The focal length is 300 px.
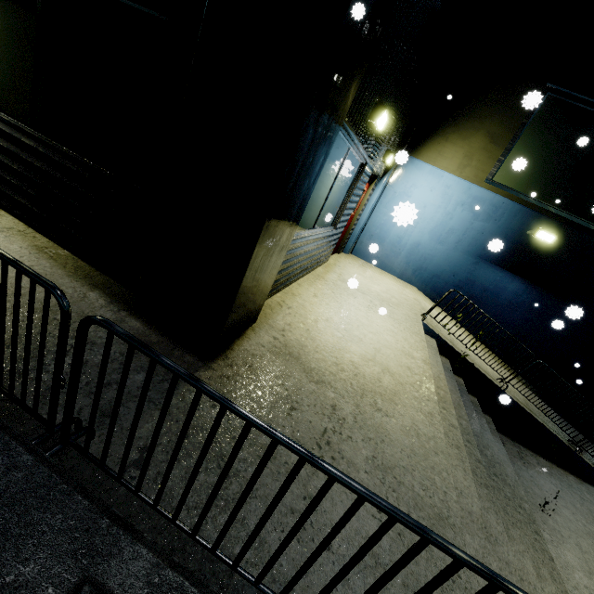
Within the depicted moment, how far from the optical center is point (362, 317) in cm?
546

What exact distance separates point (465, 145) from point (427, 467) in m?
9.27

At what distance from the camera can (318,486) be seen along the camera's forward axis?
2.13 meters

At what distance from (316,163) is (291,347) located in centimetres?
204

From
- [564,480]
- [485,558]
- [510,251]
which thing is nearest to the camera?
[485,558]

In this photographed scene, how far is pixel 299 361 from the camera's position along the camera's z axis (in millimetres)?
3391

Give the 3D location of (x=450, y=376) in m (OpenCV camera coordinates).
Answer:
(3.20, 1.65, 6.18)

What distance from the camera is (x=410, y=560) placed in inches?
41.2

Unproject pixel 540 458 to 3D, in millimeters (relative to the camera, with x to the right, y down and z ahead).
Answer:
(5572, 3683, 6793)

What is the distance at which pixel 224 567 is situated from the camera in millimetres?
1514

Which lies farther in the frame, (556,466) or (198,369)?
(556,466)

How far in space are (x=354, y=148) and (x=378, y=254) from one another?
5.93 meters

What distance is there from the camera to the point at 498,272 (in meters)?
9.27

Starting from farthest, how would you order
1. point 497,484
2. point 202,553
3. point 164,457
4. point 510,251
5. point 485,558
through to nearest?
point 510,251
point 497,484
point 485,558
point 164,457
point 202,553

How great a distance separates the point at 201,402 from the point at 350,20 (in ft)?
9.43

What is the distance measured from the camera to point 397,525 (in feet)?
6.95

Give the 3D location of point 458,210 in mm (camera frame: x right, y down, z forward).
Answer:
(5010, -2684, 9188)

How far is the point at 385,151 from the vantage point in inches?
293

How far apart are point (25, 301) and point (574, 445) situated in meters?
10.2

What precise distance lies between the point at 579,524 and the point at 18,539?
319 inches

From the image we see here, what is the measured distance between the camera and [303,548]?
174 cm

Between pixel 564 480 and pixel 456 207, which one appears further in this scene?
pixel 456 207

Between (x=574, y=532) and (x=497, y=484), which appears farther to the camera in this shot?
(x=574, y=532)
